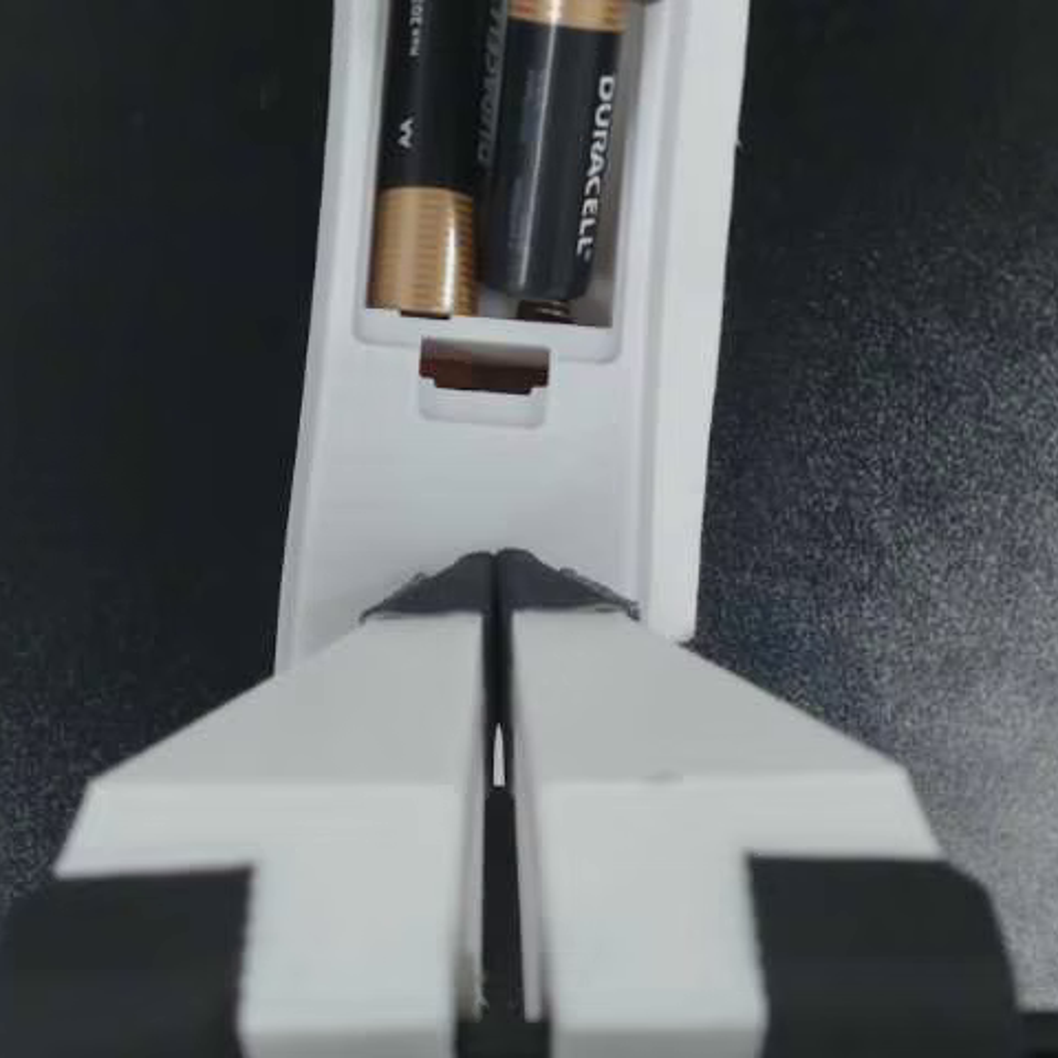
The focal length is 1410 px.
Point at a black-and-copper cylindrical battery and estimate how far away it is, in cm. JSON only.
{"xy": [424, 219], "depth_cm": 17.4}
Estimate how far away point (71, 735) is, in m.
0.189
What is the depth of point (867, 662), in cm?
19.3
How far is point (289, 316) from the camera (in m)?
0.192
